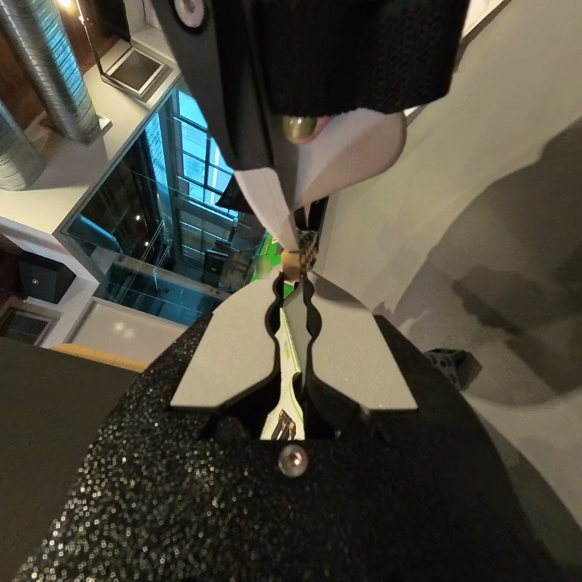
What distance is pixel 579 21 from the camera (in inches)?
4.94

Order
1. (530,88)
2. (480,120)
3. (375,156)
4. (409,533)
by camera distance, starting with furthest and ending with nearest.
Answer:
(480,120) > (530,88) > (375,156) > (409,533)

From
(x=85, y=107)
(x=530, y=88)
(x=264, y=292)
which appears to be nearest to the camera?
(x=264, y=292)

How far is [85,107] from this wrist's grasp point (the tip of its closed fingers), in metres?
3.630

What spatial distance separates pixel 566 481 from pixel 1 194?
11.786 feet

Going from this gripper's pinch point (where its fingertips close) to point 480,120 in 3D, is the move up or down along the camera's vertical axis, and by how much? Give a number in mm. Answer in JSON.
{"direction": "up", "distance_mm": 107}

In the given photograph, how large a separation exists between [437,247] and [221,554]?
0.178 metres

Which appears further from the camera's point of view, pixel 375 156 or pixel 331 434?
pixel 331 434

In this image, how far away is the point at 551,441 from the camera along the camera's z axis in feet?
0.269

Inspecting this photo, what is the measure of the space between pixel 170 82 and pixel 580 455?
179.78 inches

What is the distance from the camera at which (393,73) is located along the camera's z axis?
0.060m

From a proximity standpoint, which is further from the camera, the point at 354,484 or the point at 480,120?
the point at 480,120

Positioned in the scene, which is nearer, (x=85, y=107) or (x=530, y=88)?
(x=530, y=88)

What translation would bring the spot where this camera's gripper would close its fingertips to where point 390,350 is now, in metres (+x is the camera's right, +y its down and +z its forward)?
(0.032, 0.028, -0.064)

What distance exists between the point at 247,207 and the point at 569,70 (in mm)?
1304

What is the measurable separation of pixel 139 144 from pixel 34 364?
4.507m

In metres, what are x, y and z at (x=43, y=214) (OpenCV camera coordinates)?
(-2.318, -0.720, 2.289)

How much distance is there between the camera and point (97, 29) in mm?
2882

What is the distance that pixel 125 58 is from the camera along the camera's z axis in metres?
3.060

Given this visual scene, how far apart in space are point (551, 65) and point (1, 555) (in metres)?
0.723

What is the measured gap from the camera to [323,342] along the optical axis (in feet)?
0.272

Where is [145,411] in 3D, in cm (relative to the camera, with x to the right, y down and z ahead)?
(-3.7, 3.1, 6.2)

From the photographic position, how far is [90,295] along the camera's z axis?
131.11 inches

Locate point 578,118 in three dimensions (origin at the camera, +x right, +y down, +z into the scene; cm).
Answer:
(12.9, -7.7, 11.0)

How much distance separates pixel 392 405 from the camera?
0.064m

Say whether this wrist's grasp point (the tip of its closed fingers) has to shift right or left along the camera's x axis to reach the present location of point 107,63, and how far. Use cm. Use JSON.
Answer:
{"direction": "left", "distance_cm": 225.0}

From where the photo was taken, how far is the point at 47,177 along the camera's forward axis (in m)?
2.404
